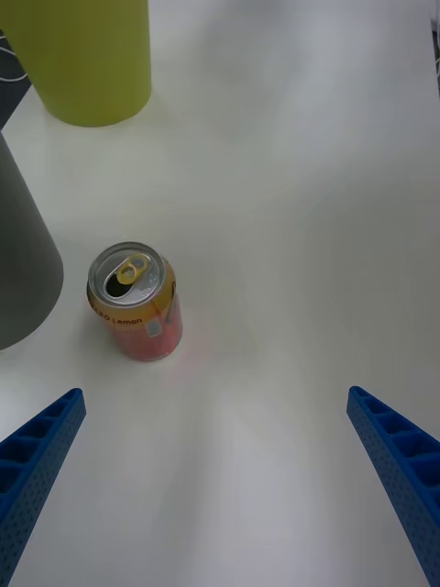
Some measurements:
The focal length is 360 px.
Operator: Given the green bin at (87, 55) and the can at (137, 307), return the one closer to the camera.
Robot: can
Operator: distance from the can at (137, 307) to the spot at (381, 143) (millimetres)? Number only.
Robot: 435
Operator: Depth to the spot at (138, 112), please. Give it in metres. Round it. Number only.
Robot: 0.51
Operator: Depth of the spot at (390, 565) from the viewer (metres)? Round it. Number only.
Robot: 0.29
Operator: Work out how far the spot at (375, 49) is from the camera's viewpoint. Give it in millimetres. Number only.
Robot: 592
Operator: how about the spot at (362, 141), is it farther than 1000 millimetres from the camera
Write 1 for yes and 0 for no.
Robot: 0
